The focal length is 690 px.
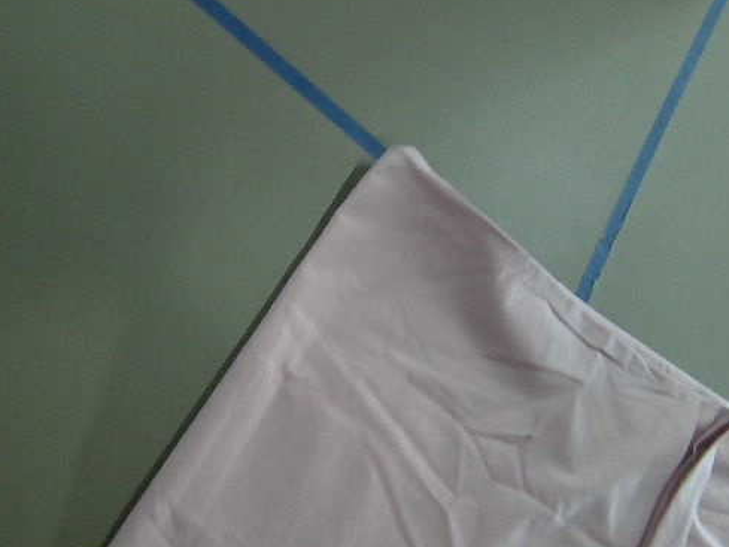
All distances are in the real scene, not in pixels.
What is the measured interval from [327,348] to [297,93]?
0.14m

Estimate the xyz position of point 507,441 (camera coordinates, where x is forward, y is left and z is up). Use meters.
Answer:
(0.377, -0.078, -0.092)

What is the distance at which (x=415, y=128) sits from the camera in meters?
0.40

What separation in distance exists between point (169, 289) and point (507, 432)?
195 mm

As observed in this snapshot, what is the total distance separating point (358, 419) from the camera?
34.4 cm

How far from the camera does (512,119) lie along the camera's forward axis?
42.5 centimetres

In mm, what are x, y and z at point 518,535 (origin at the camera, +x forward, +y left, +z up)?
(367, -82, -140)

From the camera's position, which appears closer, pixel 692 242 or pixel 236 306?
pixel 236 306

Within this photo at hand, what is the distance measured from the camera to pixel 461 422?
14.47 inches

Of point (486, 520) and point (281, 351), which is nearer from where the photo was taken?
point (281, 351)

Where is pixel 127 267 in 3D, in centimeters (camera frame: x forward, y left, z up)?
(31.4, 10.8, 0.3)

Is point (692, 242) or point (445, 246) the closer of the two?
point (445, 246)

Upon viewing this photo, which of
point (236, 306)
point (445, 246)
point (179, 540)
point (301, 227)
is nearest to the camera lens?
point (179, 540)

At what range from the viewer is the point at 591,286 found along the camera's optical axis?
423 mm

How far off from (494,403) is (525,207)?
11.9cm

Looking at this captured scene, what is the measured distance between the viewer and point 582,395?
1.325 feet

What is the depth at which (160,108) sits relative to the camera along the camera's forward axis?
0.34 m

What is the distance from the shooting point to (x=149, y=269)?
31.8 centimetres

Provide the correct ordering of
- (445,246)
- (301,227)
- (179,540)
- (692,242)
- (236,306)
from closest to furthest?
(179,540)
(236,306)
(301,227)
(445,246)
(692,242)

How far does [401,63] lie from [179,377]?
0.710 feet

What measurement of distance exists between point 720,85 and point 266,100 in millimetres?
347

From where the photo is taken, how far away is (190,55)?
0.35 metres

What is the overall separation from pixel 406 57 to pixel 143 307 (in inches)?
8.15
